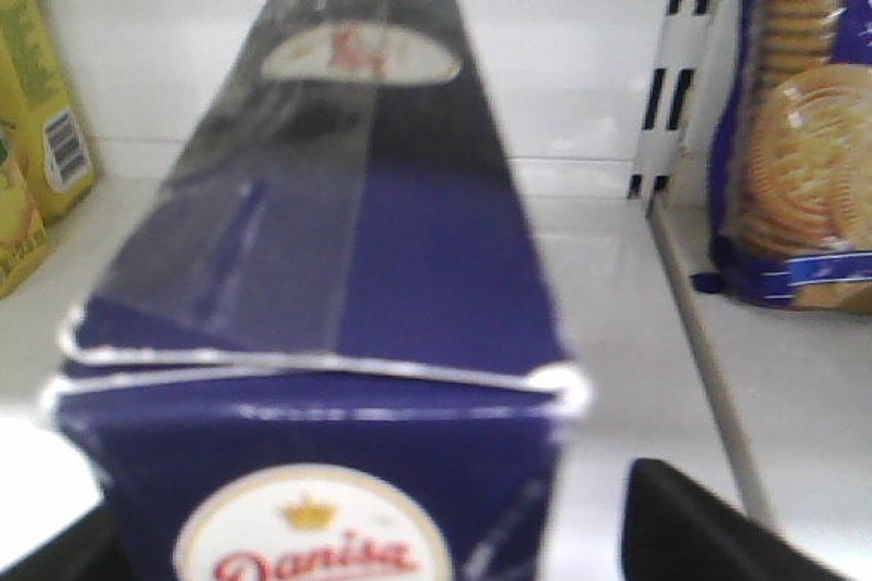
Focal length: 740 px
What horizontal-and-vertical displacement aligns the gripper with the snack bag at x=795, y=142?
Right 131 millimeters, up 42 millimeters
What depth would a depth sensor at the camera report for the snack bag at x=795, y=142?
About 245 millimeters
